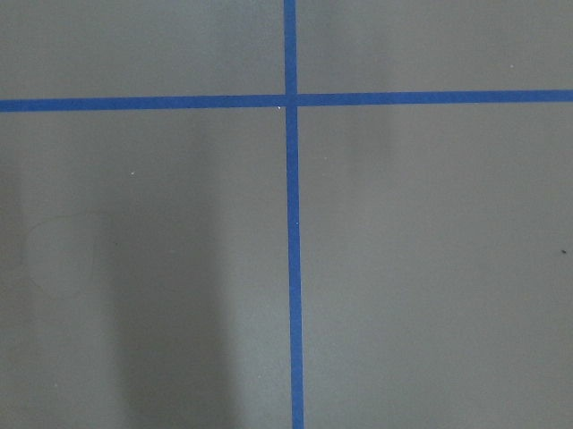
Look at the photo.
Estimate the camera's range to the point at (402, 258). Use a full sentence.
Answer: In this image, the depth of the point at (402, 258) is roughly 13.8 inches.
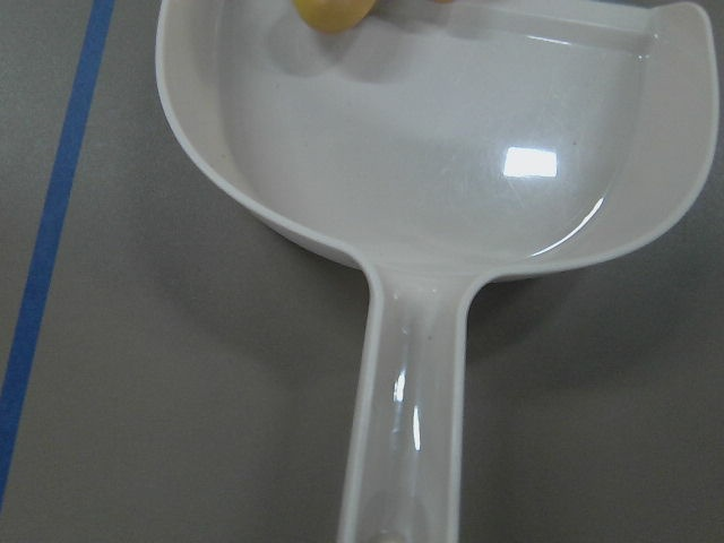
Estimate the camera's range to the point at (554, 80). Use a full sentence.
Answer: In this image, the depth of the point at (554, 80) is roughly 9.8 inches.
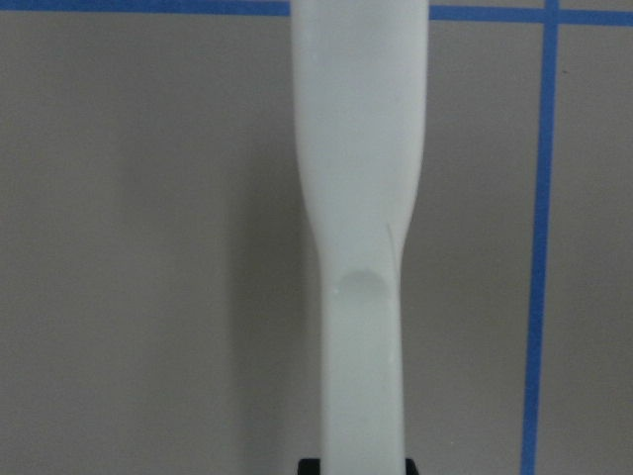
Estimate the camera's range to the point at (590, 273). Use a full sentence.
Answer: In this image, the depth of the point at (590, 273) is roughly 12.5 inches.
